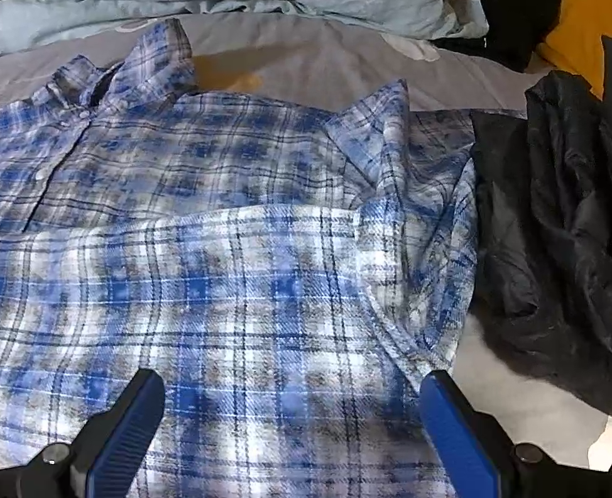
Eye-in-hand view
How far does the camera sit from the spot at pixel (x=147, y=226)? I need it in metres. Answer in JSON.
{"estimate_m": 0.171}
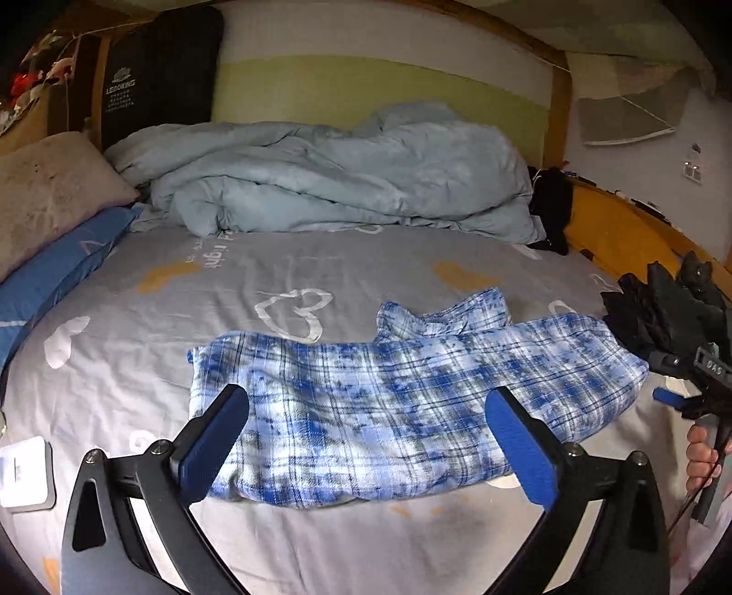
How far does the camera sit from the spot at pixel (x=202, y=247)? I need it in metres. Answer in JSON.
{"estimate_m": 0.530}
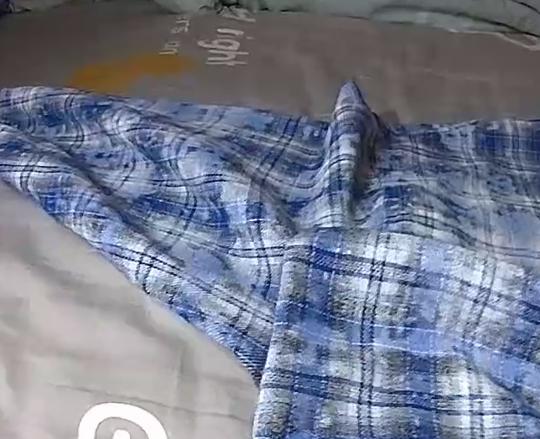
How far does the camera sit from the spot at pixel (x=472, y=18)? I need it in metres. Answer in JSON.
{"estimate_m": 0.569}
